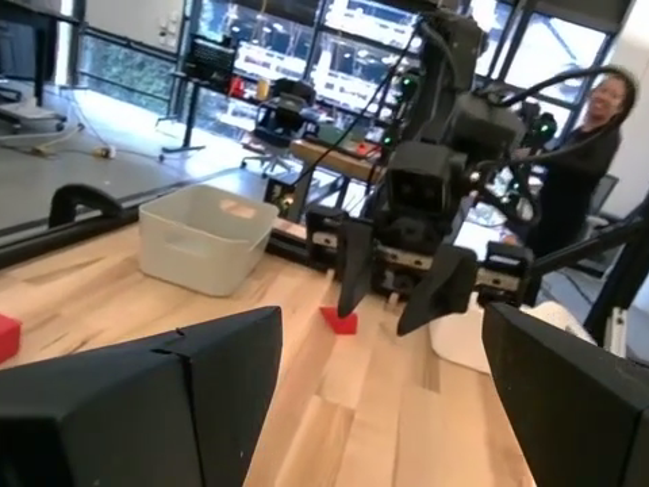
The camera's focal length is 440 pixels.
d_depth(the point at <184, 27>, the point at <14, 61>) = 0.6 m
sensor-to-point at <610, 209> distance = 3.7 m
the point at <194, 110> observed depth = 4.6 m
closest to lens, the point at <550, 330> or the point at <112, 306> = the point at <550, 330>
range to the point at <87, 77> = 4.9 m
